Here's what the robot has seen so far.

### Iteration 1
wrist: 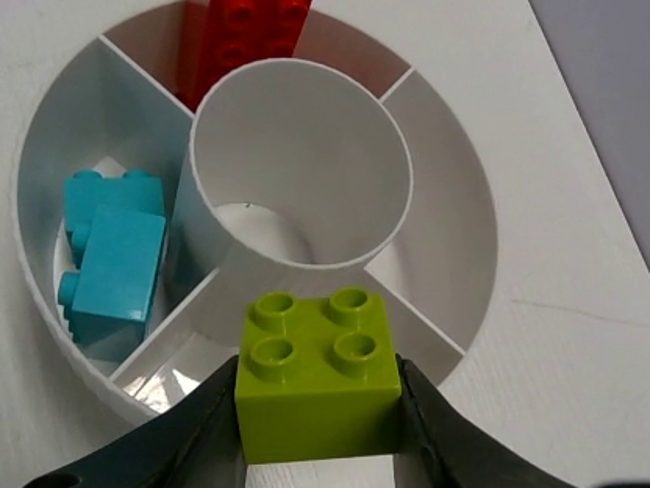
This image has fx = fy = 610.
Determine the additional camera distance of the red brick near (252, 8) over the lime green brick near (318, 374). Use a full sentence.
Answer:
Seen from the camera, the red brick near (252, 8) lies further off than the lime green brick near (318, 374) by about 5.8 cm.
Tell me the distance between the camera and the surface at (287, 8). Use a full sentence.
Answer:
The surface at (287, 8) lies at roughly 18.2 cm from the camera.
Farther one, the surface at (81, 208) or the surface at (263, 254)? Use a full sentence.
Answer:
As for the surface at (81, 208) and the surface at (263, 254), the farther away is the surface at (81, 208).
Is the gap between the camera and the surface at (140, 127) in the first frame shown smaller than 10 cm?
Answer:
no
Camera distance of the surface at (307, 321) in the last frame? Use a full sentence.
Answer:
The range from the camera to the surface at (307, 321) in the last frame is 13.4 cm.

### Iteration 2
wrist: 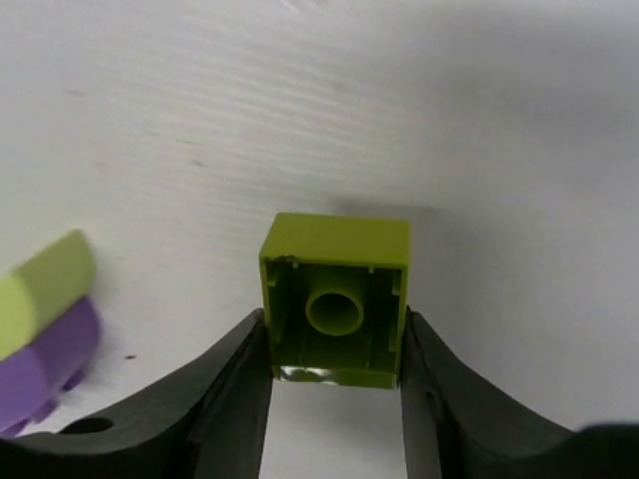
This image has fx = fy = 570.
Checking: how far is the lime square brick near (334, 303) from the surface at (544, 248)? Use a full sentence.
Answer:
The real-world distance between the lime square brick near (334, 303) and the surface at (544, 248) is approximately 6.4 cm.
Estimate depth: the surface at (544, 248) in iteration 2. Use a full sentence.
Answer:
From where the picture was taken, the surface at (544, 248) in iteration 2 is about 15.9 cm away.
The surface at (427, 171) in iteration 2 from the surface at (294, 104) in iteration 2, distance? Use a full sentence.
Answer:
Taking depth into account, the surface at (427, 171) in iteration 2 and the surface at (294, 104) in iteration 2 are 4.1 cm apart.

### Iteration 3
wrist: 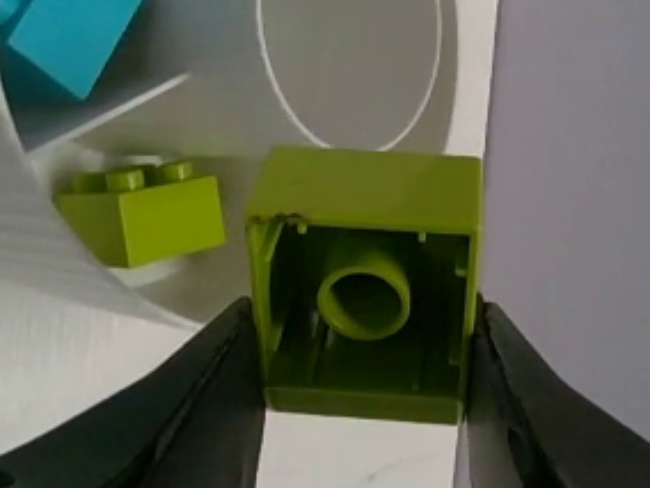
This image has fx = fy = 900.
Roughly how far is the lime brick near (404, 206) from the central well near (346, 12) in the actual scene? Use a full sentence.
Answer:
The 3D distance between the lime brick near (404, 206) and the central well near (346, 12) comes to 11.1 cm.

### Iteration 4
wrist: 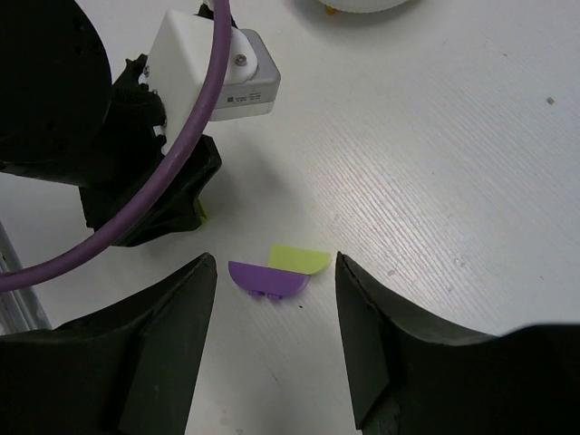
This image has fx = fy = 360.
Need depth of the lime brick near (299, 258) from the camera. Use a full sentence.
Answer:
The range from the camera to the lime brick near (299, 258) is 27.6 cm.
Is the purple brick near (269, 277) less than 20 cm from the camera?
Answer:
no

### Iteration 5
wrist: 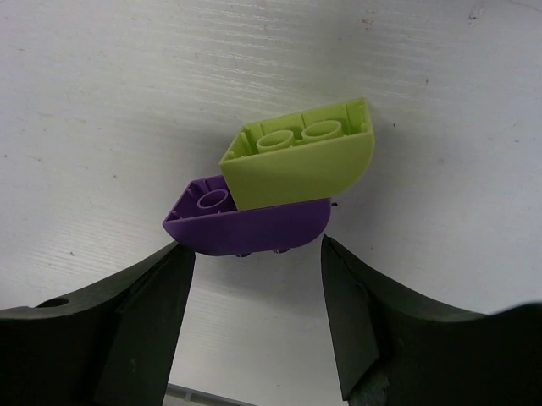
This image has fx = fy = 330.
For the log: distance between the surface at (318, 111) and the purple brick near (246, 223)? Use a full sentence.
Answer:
The distance from the surface at (318, 111) to the purple brick near (246, 223) is 4.7 cm.
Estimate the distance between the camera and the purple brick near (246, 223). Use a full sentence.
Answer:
The estimated depth of the purple brick near (246, 223) from the camera is 11.5 cm.
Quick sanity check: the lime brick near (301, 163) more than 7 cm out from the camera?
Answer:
yes
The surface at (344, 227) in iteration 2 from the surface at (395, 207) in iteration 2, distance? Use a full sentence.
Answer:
The surface at (395, 207) in iteration 2 lies at a distance from the surface at (344, 227) in iteration 2 of about 3.2 cm.
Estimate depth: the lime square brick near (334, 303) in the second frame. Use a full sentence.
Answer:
Seen from the camera, the lime square brick near (334, 303) in the second frame lies at a depth of 14.4 cm.
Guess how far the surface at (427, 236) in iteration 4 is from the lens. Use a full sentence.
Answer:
The distance between the lens and the surface at (427, 236) in iteration 4 is 29.1 cm.
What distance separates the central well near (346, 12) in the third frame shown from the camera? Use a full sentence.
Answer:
The distance from the camera to the central well near (346, 12) in the third frame shown is 22.5 cm.
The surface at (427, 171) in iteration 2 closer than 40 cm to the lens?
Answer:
yes
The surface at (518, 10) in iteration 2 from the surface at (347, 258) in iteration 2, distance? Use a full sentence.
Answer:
Between the surface at (518, 10) in iteration 2 and the surface at (347, 258) in iteration 2, the distance is 7.5 cm.
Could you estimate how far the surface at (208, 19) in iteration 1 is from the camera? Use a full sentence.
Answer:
In camera coordinates, the surface at (208, 19) in iteration 1 has a depth of 18.2 cm.
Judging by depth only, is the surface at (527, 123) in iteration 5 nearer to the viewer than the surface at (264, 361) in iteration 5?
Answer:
yes
